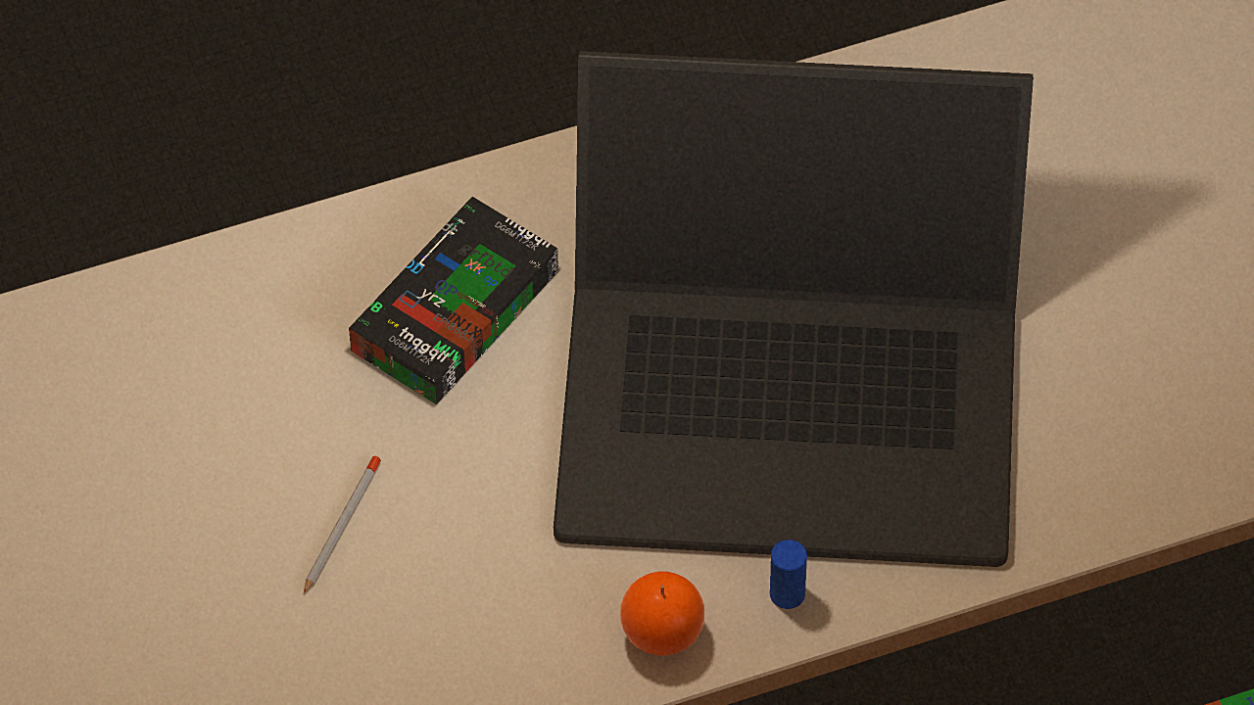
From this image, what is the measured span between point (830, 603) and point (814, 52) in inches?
50.54

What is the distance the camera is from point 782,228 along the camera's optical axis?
380.1 centimetres

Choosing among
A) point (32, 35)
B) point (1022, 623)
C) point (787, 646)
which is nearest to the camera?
point (787, 646)

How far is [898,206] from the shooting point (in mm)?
3782

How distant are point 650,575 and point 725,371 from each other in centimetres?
22.5

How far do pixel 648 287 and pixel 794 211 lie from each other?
0.458 feet

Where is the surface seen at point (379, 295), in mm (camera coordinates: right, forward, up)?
(-198, 3818, 46)

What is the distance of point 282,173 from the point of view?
4.795 m

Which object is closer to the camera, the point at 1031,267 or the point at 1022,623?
the point at 1031,267

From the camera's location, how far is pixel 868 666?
14.668 ft

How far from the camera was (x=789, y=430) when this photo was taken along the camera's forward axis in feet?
12.362

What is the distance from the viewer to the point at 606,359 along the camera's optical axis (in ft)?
12.493

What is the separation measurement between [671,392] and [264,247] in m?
0.364

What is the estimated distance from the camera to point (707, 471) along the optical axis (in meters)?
3.748

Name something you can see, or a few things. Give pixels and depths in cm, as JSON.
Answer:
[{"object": "laptop", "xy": [794, 307], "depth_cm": 383.5}, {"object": "pencil", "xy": [342, 522], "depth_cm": 373.0}]

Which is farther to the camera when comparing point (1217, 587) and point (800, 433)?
point (1217, 587)

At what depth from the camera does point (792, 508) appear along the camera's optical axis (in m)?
3.728

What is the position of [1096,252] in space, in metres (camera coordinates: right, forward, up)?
(0.382, 3.878, 0.082)
